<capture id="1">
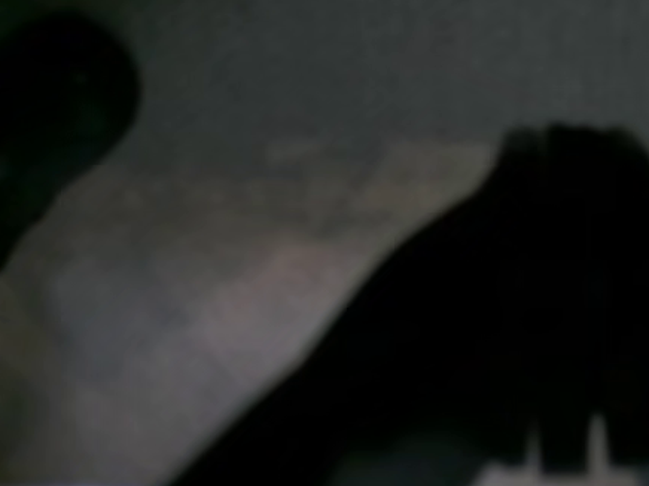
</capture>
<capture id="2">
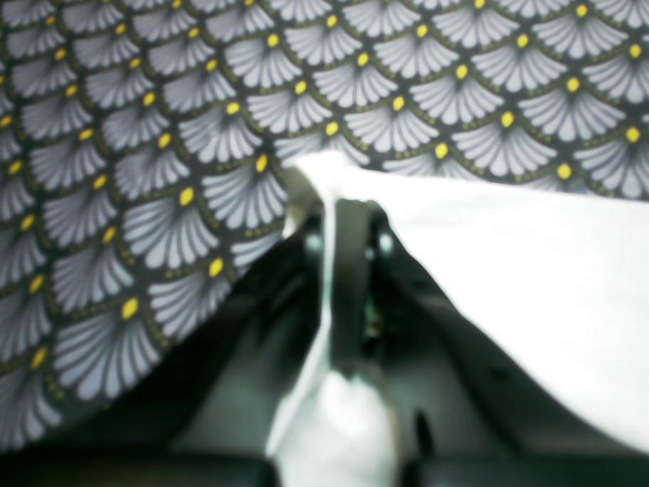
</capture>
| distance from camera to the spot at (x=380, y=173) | 13.0 centimeters. |
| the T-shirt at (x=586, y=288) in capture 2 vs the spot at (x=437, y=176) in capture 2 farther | The spot at (x=437, y=176) in capture 2. |
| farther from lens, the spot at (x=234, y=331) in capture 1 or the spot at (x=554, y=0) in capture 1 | The spot at (x=234, y=331) in capture 1. |
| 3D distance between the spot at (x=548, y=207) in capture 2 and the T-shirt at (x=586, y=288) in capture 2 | 2.6 centimeters. |
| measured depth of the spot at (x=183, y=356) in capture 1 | 121.5 centimeters. |
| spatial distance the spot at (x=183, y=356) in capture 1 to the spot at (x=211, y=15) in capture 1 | 53.1 centimeters. |
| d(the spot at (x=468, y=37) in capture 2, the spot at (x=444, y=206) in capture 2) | 8.3 centimeters. |
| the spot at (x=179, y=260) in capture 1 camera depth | 109.5 centimeters. |
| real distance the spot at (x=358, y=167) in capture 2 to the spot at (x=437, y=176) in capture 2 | 2.7 centimeters. |
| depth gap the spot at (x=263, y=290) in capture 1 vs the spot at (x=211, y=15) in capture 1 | 24.0 centimeters. |
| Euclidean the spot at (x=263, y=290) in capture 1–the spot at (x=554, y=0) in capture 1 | 53.9 centimeters. |
